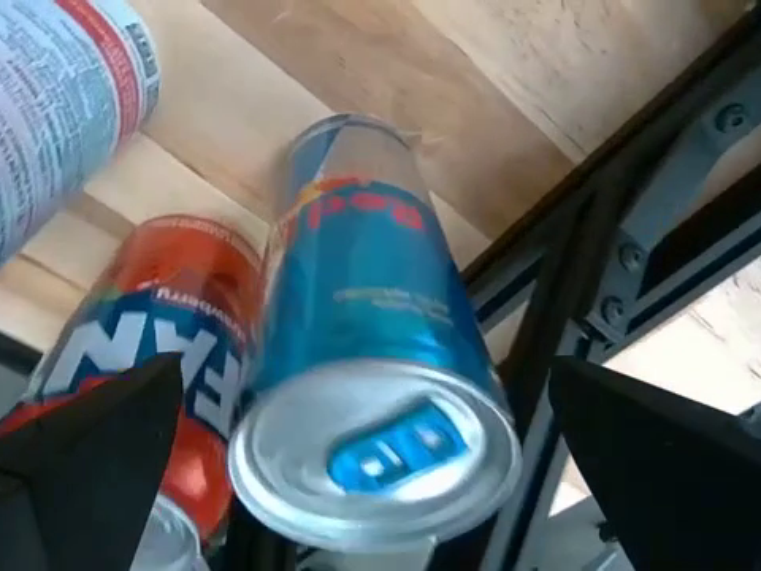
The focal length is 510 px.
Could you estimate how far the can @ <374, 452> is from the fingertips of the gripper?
2.0 cm
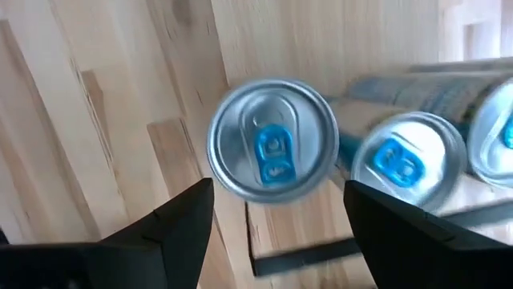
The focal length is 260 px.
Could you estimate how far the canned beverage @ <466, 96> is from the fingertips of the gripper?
9.3 cm
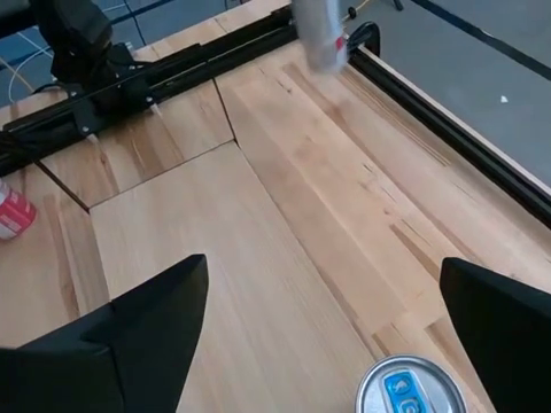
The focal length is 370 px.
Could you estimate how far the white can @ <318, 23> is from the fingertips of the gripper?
41.3 cm
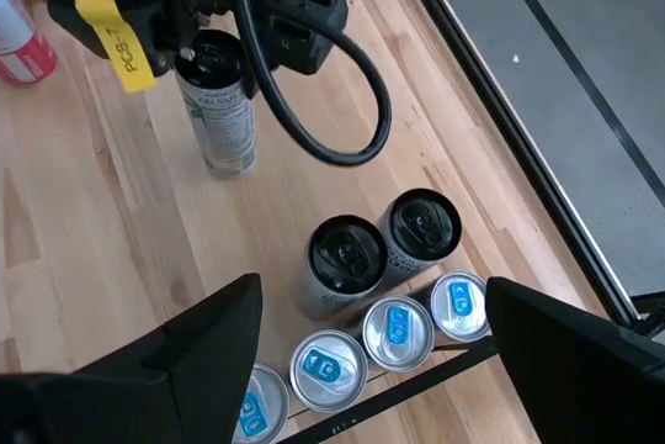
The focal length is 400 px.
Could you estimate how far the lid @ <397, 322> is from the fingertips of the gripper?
18.0 cm
